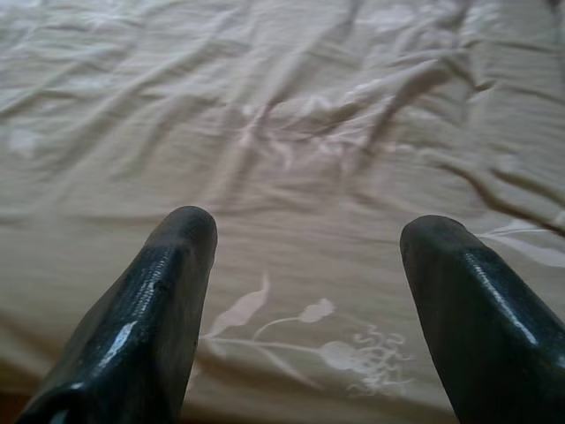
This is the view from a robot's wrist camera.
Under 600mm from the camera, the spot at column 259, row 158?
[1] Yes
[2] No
[1]
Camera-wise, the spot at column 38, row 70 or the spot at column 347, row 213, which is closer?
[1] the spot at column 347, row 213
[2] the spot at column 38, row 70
[1]
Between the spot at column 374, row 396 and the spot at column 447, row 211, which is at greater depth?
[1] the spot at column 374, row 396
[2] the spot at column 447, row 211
[2]
